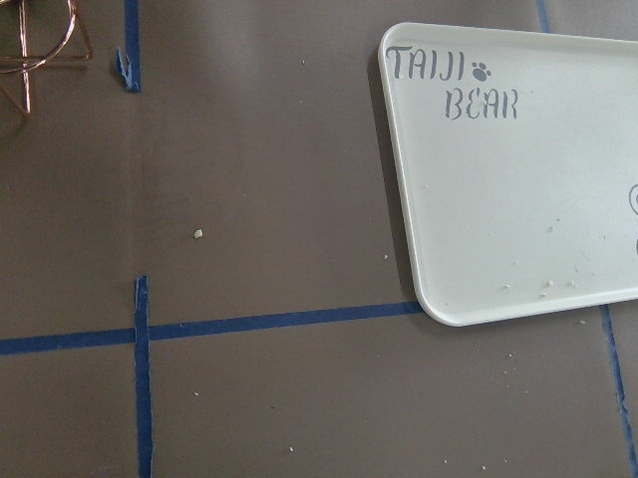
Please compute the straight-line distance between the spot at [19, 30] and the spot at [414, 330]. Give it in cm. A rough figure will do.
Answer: 37 cm
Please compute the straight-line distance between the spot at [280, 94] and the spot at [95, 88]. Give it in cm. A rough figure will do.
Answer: 14 cm
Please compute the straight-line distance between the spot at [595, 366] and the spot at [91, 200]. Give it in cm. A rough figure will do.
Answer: 44 cm
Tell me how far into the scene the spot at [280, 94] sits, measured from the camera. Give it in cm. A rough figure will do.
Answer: 37 cm
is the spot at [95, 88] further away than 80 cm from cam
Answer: No
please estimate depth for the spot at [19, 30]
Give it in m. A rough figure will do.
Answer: 0.33 m
